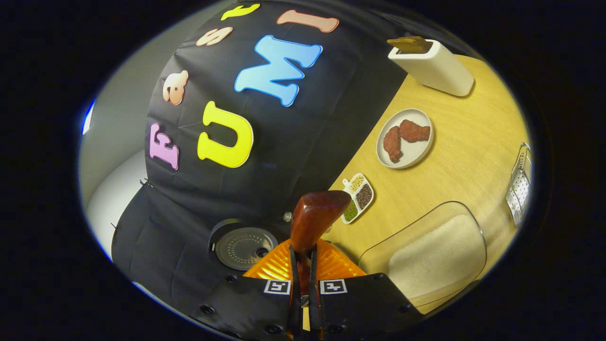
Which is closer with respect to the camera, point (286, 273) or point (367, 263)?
point (286, 273)

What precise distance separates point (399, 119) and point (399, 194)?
11.23 inches

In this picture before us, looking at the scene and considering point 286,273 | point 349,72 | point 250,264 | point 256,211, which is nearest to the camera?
point 286,273

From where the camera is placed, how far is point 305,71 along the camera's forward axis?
53.5 centimetres

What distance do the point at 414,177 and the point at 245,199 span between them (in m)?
0.94

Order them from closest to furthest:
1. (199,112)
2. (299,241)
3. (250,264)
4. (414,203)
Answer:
(299,241) < (414,203) < (250,264) < (199,112)

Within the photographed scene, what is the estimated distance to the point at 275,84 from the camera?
1.866 ft

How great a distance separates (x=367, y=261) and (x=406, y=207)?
0.20 metres

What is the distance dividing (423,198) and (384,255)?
0.18 m

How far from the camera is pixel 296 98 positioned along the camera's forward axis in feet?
2.00

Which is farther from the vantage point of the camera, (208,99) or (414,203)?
(208,99)

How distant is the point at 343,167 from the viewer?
80.1 centimetres

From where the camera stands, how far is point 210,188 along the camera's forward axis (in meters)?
0.91

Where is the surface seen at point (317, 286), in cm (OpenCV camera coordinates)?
(0.8, 7.3, 6.1)

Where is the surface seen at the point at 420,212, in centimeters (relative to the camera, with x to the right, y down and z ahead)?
(26.1, 10.0, 25.2)

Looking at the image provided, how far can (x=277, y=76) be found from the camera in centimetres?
54.8

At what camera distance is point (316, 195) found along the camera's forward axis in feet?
0.28

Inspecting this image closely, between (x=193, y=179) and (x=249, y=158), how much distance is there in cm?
53.9

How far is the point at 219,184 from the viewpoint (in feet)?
2.91

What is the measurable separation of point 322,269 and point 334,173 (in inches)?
29.92

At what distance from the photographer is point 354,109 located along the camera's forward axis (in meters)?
0.63

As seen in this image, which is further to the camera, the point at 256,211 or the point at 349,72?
the point at 256,211

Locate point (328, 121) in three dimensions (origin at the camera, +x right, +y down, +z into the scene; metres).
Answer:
(0.117, -0.275, 0.670)
